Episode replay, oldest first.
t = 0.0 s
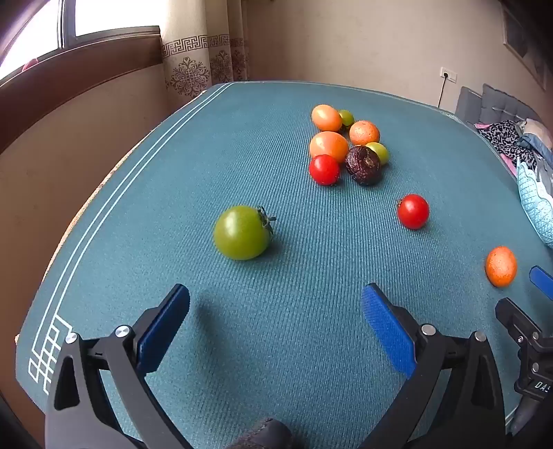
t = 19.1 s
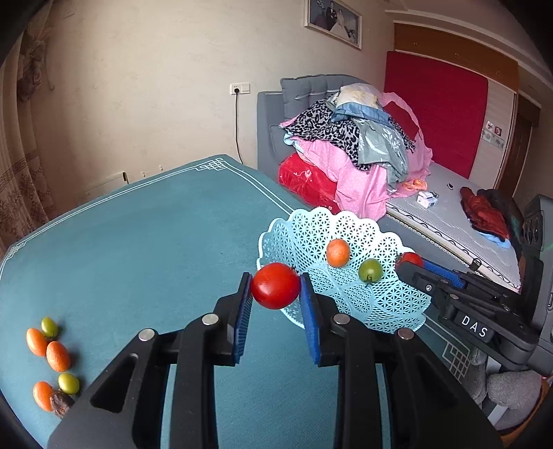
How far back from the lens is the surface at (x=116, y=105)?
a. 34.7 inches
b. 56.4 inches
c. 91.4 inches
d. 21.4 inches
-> a. 34.7 inches
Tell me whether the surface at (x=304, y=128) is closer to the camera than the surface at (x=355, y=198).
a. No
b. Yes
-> a. No
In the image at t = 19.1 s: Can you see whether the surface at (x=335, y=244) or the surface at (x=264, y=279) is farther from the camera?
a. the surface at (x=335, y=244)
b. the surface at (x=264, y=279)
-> a. the surface at (x=335, y=244)
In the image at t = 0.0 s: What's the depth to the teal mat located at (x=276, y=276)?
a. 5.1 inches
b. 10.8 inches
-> a. 5.1 inches
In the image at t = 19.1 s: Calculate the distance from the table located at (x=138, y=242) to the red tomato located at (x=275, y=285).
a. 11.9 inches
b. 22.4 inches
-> a. 11.9 inches
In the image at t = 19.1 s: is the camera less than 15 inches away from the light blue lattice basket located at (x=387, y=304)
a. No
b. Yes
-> b. Yes
